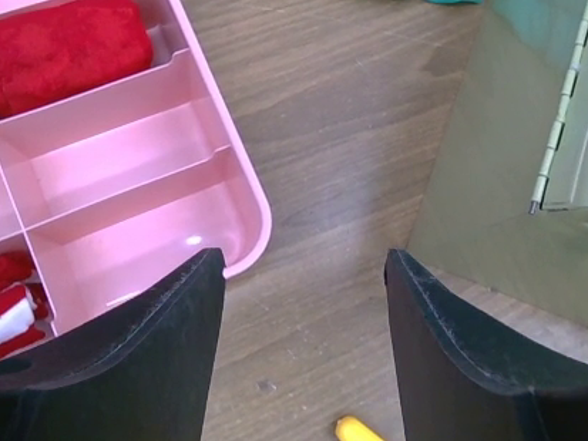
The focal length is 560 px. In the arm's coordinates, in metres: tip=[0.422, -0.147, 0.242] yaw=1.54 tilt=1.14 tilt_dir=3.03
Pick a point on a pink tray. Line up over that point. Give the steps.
Pink tray: pixel (32, 181)
Spot straight below the gripper: (256, 307)
Offset right in the image ≈ -0.136 m
Offset up in the image ≈ 0.072 m
Image right, in the arm's axes = (cos(yaw), sin(yaw)) = (cos(1.54), sin(1.54)) = (0.031, 1.000)
Image up, in the arm's axes = (-sin(yaw), cos(yaw)) = (-1.000, 0.031)
Move = offset right × image right + offset up × image up = -0.136 × (0.031, 1.000) + 0.072 × (-1.000, 0.031) = (-0.076, -0.134) m
Target = tip + move = (0.422, -0.147) + (-0.076, -0.134) = (0.346, -0.281) m
Length of the move = √((-0.076)² + (-0.134)²) = 0.154 m
Lined up to begin with (within 0.02 m)? 0.154 ≥ 0.02, so no
